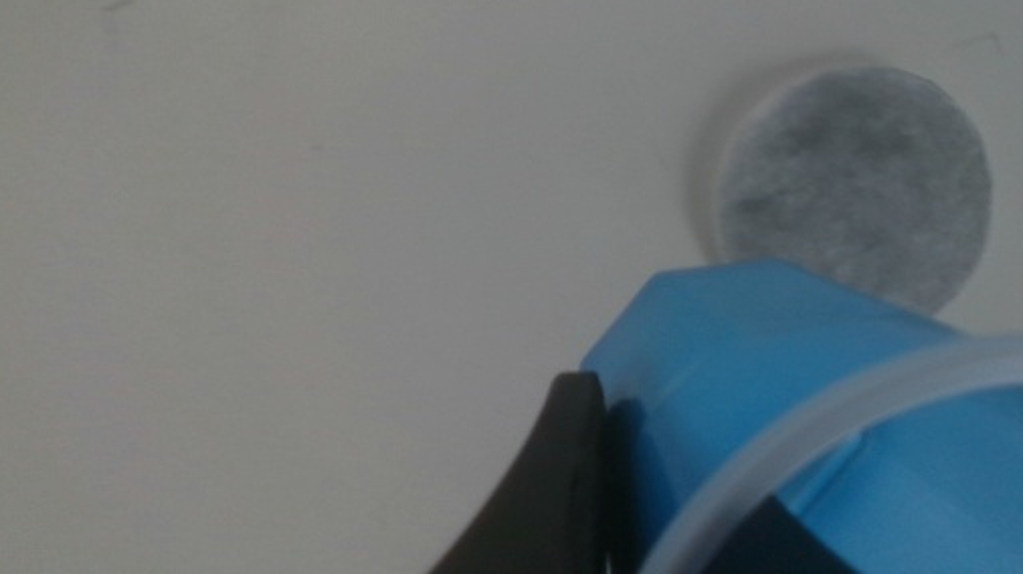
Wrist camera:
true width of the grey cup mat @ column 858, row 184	9 centimeters
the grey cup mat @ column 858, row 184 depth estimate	29 centimeters
